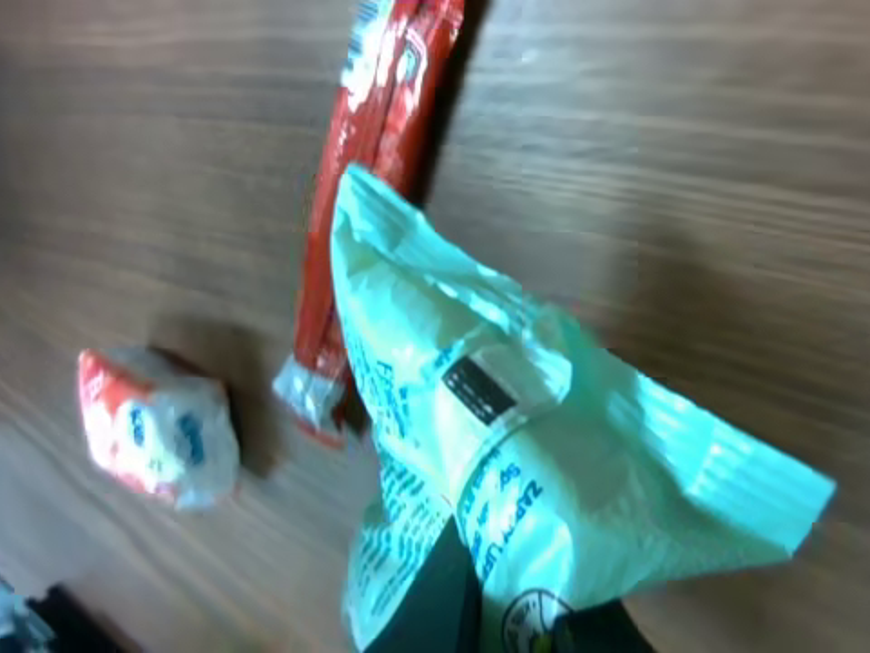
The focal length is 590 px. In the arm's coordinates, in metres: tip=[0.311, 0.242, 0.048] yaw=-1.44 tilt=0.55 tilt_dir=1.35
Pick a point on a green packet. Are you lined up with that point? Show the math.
Green packet: pixel (613, 496)
Spot straight below the gripper: (636, 416)
Gap right in the image ≈ 0.020 m (measured parallel to the ground, though from here the point appears left of the landing spot)
Gap up in the image ≈ 0.020 m (measured parallel to the ground, though from here the point appears below the landing spot)
Image right, in the arm's axes = (cos(yaw), sin(yaw)) = (cos(-1.44), sin(-1.44)) = (0.130, -0.991)
Image up, in the arm's axes = (-sin(yaw), cos(yaw)) = (0.991, 0.130)
Move = gap right × image right + gap up × image up = 0.020 × (0.130, -0.991) + 0.020 × (0.991, 0.130) = (0.022, -0.017) m
New position = tip + move = (0.311, 0.242) + (0.022, -0.017) = (0.333, 0.225) m
Length of the move = √(0.022² + (-0.017)²) = 0.028 m
Lined up (within 0.02 m)? 0.028 ≥ 0.02, so no
